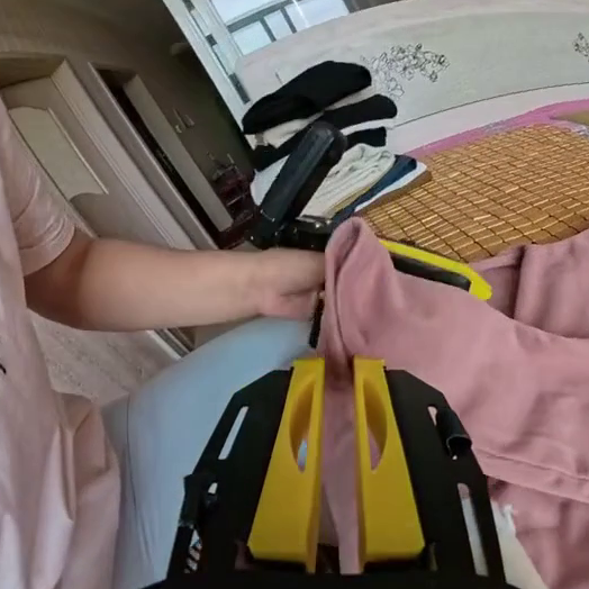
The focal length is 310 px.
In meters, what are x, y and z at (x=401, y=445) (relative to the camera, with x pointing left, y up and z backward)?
(-0.028, -0.039, -0.072)

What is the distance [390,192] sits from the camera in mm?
700

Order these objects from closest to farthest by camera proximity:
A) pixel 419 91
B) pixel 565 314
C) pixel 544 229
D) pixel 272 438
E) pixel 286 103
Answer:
1. pixel 272 438
2. pixel 565 314
3. pixel 544 229
4. pixel 286 103
5. pixel 419 91

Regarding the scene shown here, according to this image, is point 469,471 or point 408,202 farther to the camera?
point 408,202

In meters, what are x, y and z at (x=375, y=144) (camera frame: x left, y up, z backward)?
(-0.163, 0.328, -0.635)

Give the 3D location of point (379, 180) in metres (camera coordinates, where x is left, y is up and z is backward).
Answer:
(-0.185, 0.265, -0.690)

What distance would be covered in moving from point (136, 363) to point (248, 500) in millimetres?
1414

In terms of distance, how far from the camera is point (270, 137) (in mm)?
609

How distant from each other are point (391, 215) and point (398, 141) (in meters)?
0.48

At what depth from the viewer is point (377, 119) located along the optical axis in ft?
1.93

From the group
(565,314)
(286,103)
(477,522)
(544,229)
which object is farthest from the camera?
(286,103)

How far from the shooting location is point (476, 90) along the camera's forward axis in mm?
831

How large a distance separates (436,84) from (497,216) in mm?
673

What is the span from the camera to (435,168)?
751 millimetres

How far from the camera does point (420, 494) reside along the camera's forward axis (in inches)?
2.27

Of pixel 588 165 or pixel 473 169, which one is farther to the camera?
pixel 473 169

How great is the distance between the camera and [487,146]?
0.74 m

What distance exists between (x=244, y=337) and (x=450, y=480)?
1.236 feet

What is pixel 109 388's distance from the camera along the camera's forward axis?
1072 millimetres

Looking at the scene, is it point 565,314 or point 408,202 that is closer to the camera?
point 565,314

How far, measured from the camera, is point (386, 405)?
0.09 m

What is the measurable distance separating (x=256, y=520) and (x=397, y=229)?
1.876ft

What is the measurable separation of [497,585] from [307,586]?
0.04 meters
